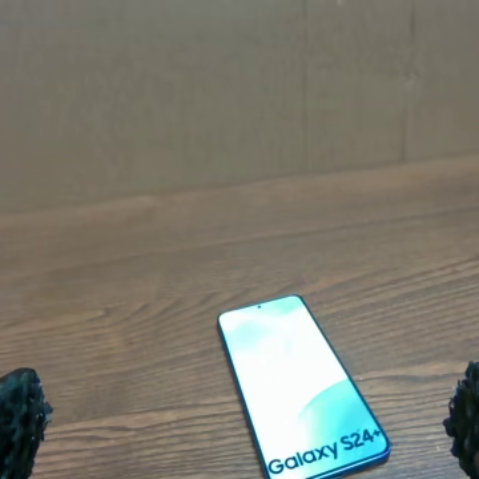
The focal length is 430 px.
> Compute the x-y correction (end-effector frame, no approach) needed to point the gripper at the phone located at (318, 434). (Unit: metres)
Right by 0.038 metres, down by 0.146 metres.
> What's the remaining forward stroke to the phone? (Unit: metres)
0.110 metres.
